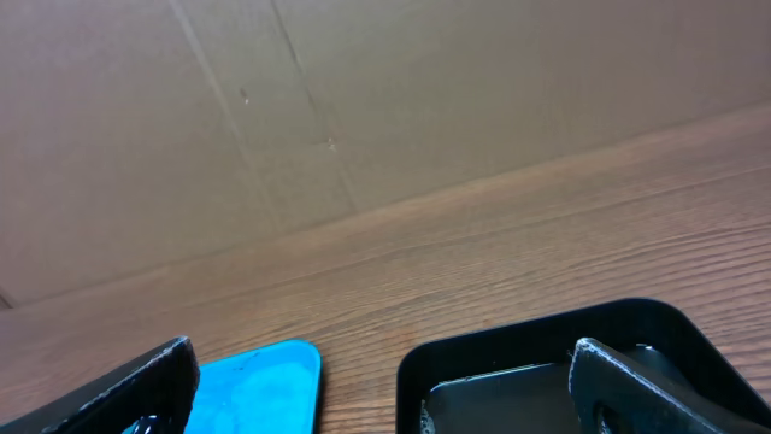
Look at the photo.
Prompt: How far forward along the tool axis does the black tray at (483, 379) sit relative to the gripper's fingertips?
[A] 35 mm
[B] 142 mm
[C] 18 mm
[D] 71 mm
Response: [B] 142 mm

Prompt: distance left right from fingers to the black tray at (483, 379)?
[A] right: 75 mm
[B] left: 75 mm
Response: [A] right: 75 mm

